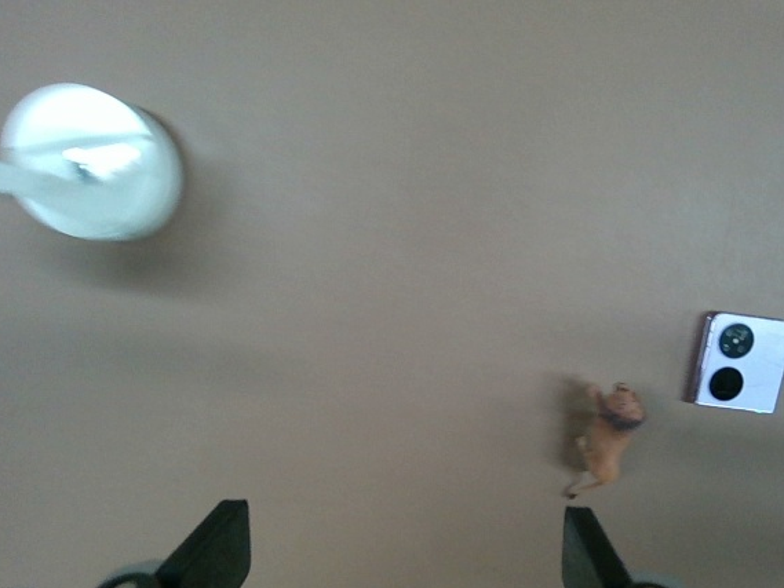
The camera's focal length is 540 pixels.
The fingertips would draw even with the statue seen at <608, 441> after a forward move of 28.3 centimetres.
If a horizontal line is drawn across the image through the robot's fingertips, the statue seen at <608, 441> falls above it.
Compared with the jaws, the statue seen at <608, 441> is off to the right.
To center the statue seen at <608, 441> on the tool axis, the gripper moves 15.1 centimetres right and 5.1 centimetres down.
